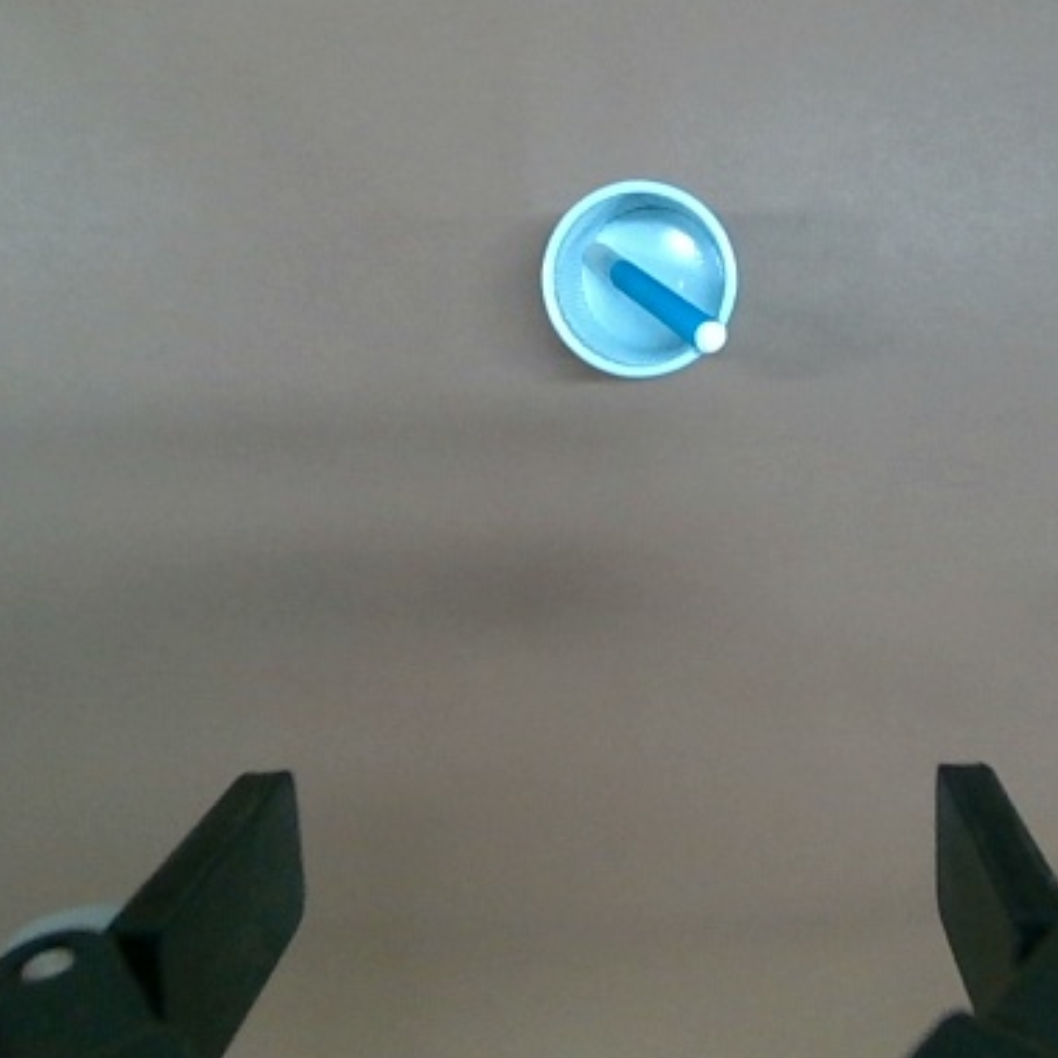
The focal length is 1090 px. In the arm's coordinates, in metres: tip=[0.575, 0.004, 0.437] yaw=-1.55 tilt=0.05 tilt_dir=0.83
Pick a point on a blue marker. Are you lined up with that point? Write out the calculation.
Blue marker: pixel (661, 300)
Spot straight below the gripper: (692, 439)
Error right in the picture ≈ -0.011 m
Error up in the picture ≈ 0.076 m
Picture right, in the arm's axes = (cos(yaw), sin(yaw)) = (cos(-1.55), sin(-1.55)) = (0.021, -1.000)
Picture up, in the arm's axes = (-sin(yaw), cos(yaw)) = (1.000, 0.021)
Move = error right · picture right + error up · picture up = -0.011 · (0.021, -1.000) + 0.076 · (1.000, 0.021) = (0.076, 0.013) m
New position = tip + move = (0.575, 0.004) + (0.076, 0.013) = (0.651, 0.017) m
Distance to move = √(0.076² + 0.013²) = 0.077 m
Lined up (within 0.02 m)? 0.077 ≥ 0.02, so no
